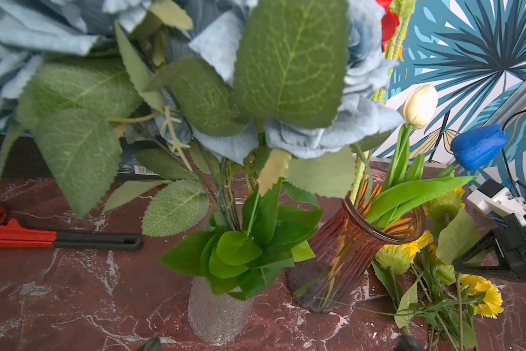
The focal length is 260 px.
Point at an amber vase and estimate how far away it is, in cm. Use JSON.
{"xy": [325, 279], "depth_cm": 35.3}
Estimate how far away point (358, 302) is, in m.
0.447
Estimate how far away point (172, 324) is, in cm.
35.1
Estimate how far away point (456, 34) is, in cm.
55.1
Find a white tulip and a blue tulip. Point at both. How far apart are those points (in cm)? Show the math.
White tulip: pixel (418, 109), depth ≈ 28.6 cm
Blue tulip: pixel (478, 145), depth ≈ 24.1 cm
Offset across the image ≈ 5.5 cm
Depth offset = 28.6 - 24.1 = 4.5 cm
Total distance = √(offset across the image² + depth offset²) = √(5.5² + 4.5²) = 7.1 cm
